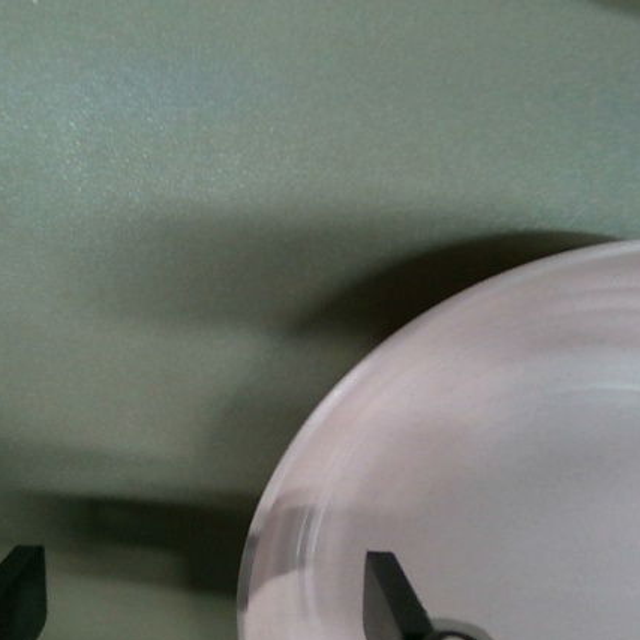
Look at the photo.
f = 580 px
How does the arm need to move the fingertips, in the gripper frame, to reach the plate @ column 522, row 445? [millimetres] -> 89 right / 40 up / 1 forward
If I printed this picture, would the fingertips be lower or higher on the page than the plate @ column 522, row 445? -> lower
